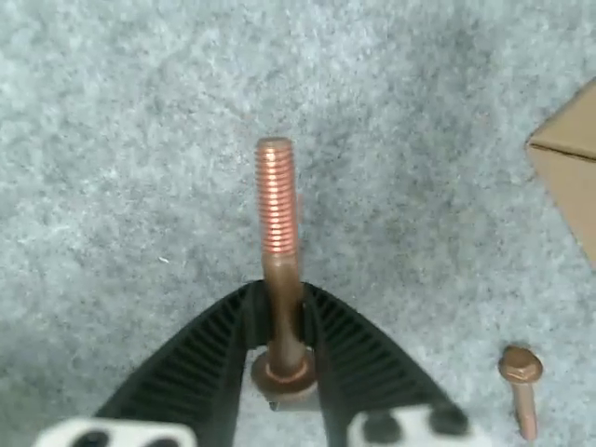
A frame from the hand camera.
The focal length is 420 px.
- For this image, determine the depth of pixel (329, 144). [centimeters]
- 15.9 centimeters
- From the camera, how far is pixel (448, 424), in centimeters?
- 7.4 centimeters
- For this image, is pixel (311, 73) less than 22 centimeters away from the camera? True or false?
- True
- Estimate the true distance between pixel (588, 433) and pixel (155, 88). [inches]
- 12.8 inches
